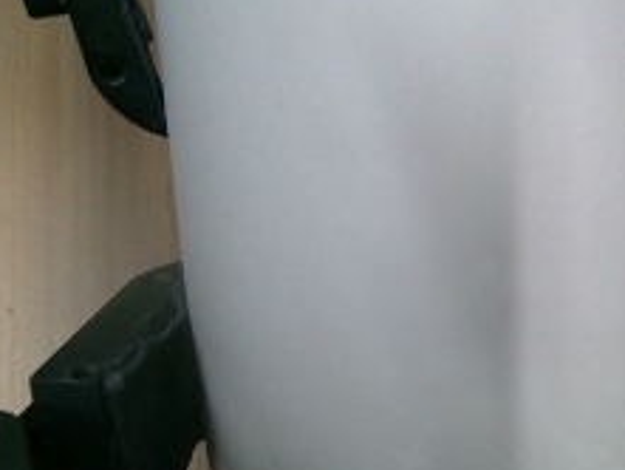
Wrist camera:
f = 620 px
For this image, is the camera closer to the spot at pixel x=32, y=58 or not, when compared with the cup wall @ x=451, y=264? (Y/N)
N

Measure the cup wall @ x=451, y=264 to the spot at pixel x=250, y=80, straight line. Answer in a sentence.
They're about 27 millimetres apart.

Estimate how far from the lens the spot at pixel x=55, y=437 is. Tell me briefly.
Depth: 68 millimetres.

How far into the scene is the spot at pixel x=250, y=80, counting from the camera? Answer in a sentence.
I'd say 63 millimetres.

How far from the camera would you say the spot at pixel x=272, y=369 is? Tell me briefly.
Depth: 67 millimetres.

